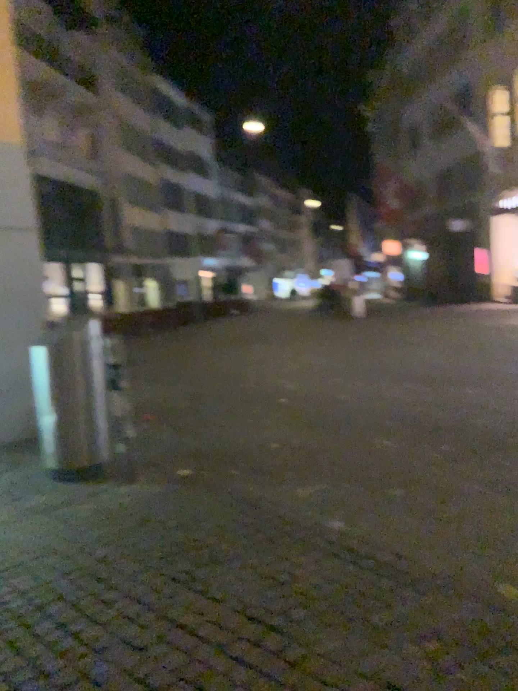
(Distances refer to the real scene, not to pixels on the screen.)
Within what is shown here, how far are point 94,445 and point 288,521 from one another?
1.86m

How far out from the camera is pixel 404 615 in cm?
252

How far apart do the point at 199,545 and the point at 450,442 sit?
241 cm

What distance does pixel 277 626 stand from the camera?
251 cm

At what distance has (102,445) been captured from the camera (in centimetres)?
468

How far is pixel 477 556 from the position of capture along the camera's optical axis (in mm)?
2965

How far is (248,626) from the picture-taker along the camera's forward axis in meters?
2.52

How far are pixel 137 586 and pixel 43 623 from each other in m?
0.46

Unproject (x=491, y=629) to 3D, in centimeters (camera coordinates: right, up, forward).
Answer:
(96, -119, 239)

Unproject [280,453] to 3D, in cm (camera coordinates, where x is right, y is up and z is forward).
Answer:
(19, -95, 481)

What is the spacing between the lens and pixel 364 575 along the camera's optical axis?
9.42ft

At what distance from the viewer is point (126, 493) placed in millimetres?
4156

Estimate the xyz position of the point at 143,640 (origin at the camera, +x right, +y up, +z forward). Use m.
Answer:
(-0.49, -1.29, 2.49)

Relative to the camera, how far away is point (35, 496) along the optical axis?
14.1ft

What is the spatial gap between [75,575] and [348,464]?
2156 millimetres

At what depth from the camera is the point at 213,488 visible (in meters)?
4.17
